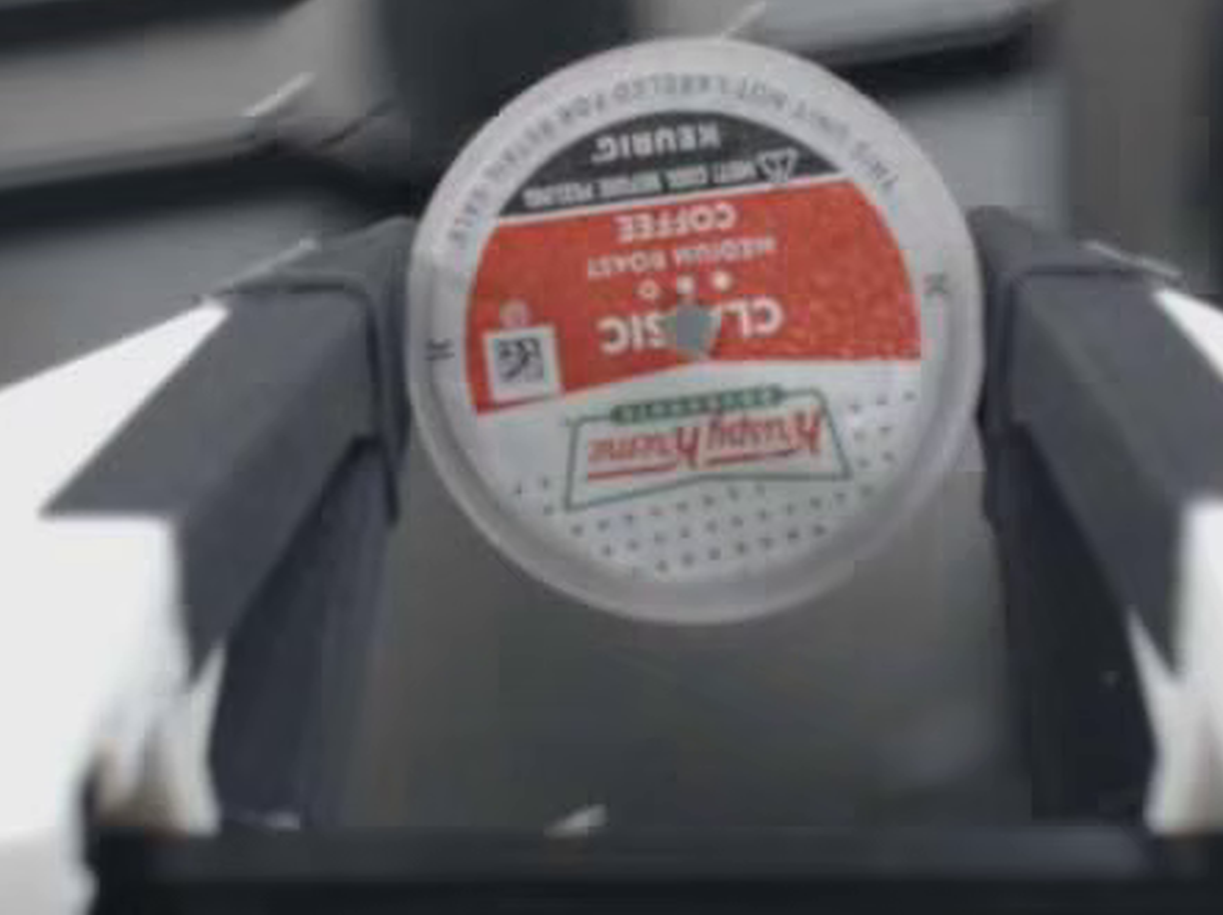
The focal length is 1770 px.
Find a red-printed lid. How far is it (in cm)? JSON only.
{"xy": [697, 359], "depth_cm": 11.4}
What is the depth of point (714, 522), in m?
0.115
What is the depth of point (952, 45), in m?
0.757
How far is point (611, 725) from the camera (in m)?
0.500
